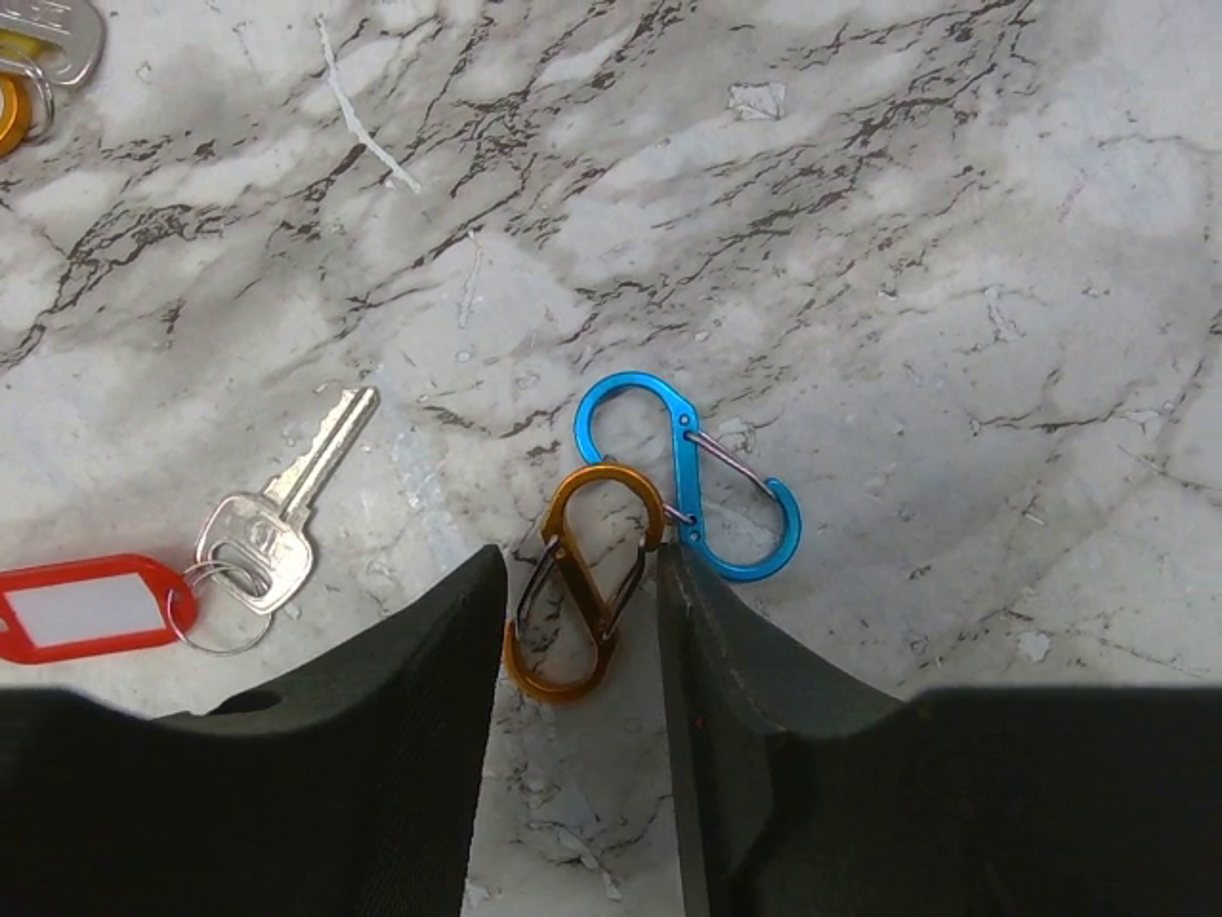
- For the red-tagged key at [96, 606], the stationary target, which direction must the orange carabiner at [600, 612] be moved horizontally in the image?
- Left
- in the frame, does the silver key at [260, 526] sit left or right of the orange carabiner?
- Left
- If the gripper fingers can only open to 5 cm, is the orange carabiner too wide to fit between them? Write 1 for yes and 0 for no.
- 0
